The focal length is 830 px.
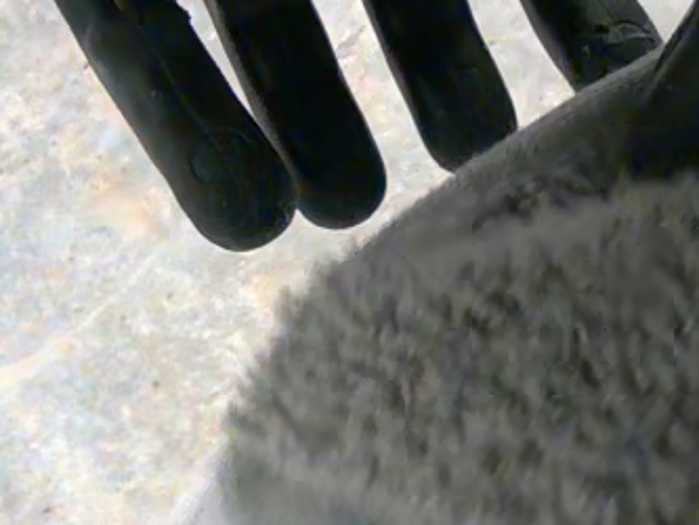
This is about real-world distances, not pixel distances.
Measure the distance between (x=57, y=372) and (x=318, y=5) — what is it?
25.1 centimetres

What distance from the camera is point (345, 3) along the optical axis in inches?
19.32

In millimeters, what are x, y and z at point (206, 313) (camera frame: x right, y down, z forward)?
(-79, 29, 483)

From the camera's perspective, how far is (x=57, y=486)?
47.1 cm

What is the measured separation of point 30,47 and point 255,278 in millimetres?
170

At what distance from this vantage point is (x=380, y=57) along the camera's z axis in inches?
19.52

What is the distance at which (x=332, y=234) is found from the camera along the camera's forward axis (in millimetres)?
497

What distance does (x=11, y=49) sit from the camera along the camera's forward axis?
457 mm

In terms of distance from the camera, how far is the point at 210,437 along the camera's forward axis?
48.6 cm

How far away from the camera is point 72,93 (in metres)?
0.464

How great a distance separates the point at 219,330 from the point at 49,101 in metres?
0.152

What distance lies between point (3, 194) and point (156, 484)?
17.6 centimetres

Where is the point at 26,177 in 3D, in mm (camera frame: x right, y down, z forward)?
(-168, -45, 461)

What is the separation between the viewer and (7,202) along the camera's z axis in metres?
0.460

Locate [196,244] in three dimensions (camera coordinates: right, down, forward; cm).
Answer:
(-8.4, -1.0, 48.0)

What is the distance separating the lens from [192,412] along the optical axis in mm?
483
